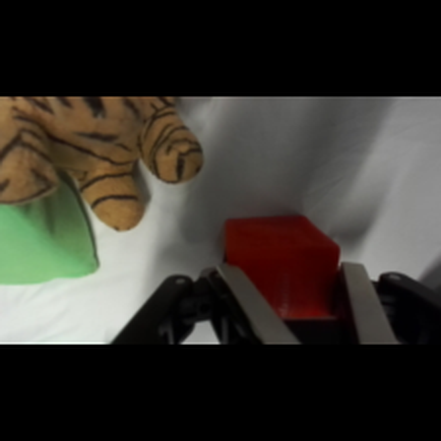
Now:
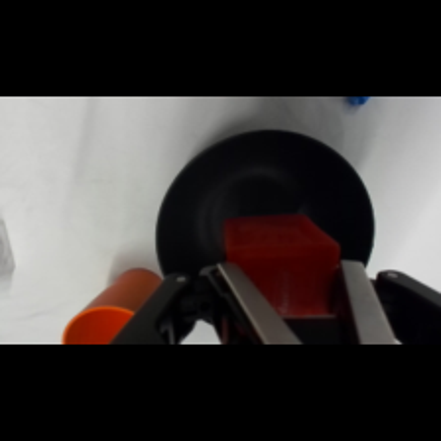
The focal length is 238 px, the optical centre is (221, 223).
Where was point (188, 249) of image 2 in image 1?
out of view
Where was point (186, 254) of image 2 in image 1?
out of view
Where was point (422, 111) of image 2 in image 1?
out of view
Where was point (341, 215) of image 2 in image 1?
out of view
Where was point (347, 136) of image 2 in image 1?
out of view
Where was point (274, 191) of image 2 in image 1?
out of view
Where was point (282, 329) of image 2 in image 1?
on the gripper
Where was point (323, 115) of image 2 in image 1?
out of view
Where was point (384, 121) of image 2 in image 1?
out of view
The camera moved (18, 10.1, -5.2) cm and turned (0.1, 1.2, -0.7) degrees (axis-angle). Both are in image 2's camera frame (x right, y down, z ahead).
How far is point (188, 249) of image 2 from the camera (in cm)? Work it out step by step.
Match in image 1: out of view, so can't triangulate
Depth ≈ 22.4 cm
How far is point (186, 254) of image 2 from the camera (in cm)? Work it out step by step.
Match in image 1: out of view, so can't triangulate
Depth ≈ 22.1 cm
